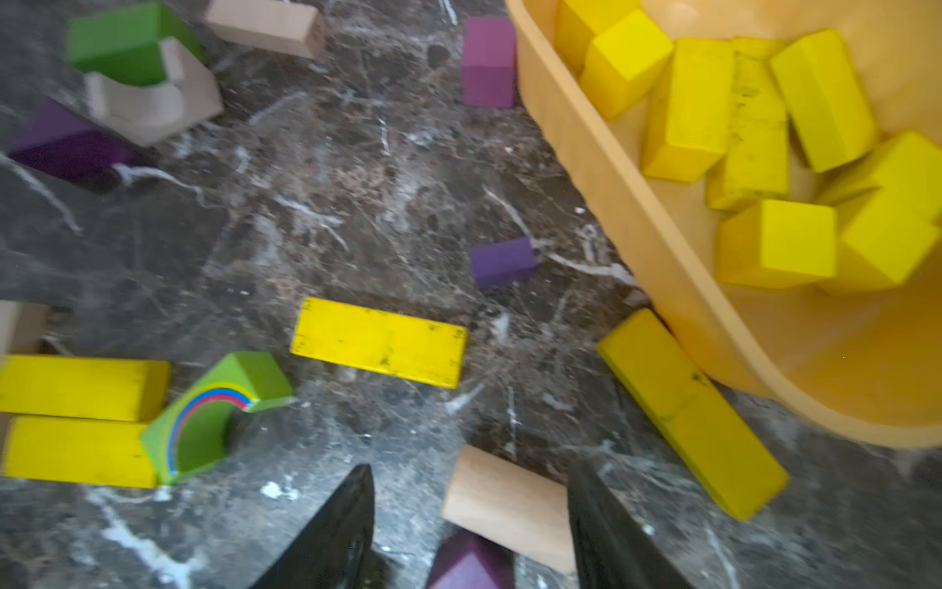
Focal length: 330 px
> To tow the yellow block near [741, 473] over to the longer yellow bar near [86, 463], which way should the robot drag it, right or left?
left
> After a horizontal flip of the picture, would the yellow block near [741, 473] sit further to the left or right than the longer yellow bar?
left
